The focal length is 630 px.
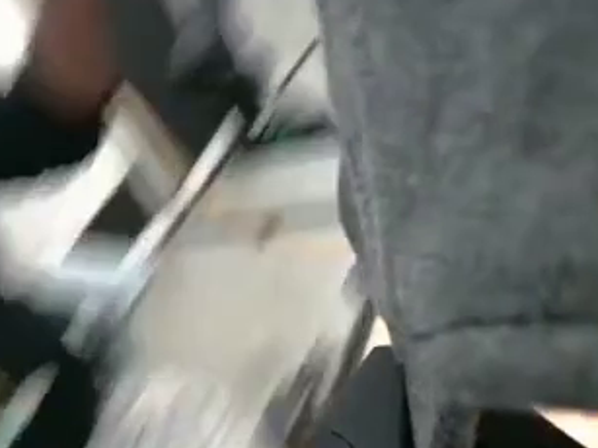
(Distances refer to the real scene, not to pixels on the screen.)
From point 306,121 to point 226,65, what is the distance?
12.0cm

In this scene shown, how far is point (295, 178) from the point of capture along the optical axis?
106.81 inches

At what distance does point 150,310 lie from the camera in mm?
2312

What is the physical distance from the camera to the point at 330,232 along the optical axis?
2.208 metres

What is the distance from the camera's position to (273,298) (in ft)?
6.609

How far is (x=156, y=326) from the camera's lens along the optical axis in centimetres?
221.1

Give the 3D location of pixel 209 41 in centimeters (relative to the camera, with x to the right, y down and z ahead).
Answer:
(-10.0, -20.7, 74.2)

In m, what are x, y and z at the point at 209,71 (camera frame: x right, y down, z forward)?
(-0.102, -0.177, 0.754)

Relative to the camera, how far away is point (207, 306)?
7.108 ft

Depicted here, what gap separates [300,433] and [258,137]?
0.503m

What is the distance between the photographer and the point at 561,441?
66 millimetres

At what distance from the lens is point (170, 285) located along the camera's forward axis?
7.860 ft

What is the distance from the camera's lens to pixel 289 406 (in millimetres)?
388

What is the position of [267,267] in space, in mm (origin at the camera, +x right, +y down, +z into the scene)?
(-103, 155, 2194)
